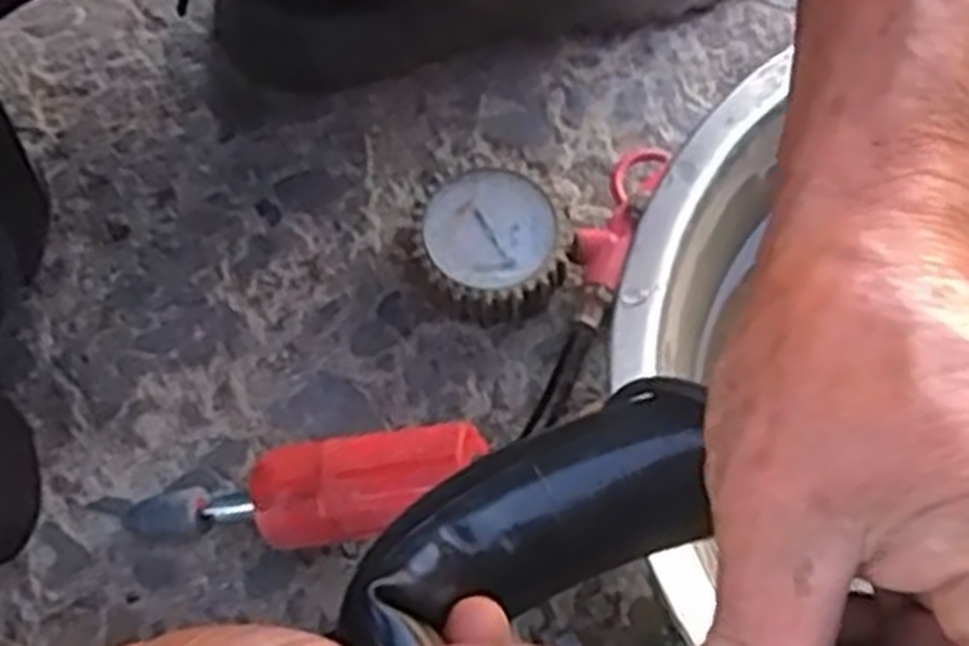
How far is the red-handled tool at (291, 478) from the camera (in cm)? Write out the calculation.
Edge pixels: (97, 506), (487, 453)
Physical span across the line of sight ≈ 15.6 cm
Apparent span = √((487 - 97)² + (506 - 453)²) = 394 px
Focal length ≈ 1160 px
Depth = focal length · physical span / apparent span = 1160 · 15.6 / 394 = 45.9 cm
